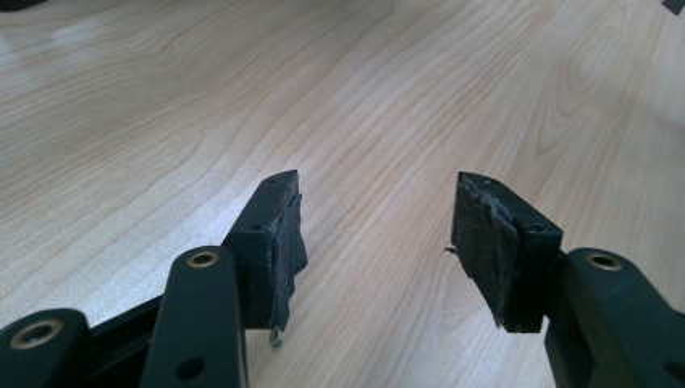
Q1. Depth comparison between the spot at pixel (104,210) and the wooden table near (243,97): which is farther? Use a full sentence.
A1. Of the two, the spot at pixel (104,210) and the wooden table near (243,97), the farther is the wooden table near (243,97).

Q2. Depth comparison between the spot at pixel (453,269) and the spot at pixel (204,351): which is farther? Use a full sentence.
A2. Of the two, the spot at pixel (453,269) and the spot at pixel (204,351), the farther is the spot at pixel (453,269).

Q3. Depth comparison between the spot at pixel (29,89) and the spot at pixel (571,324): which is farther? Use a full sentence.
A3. Of the two, the spot at pixel (29,89) and the spot at pixel (571,324), the farther is the spot at pixel (29,89).

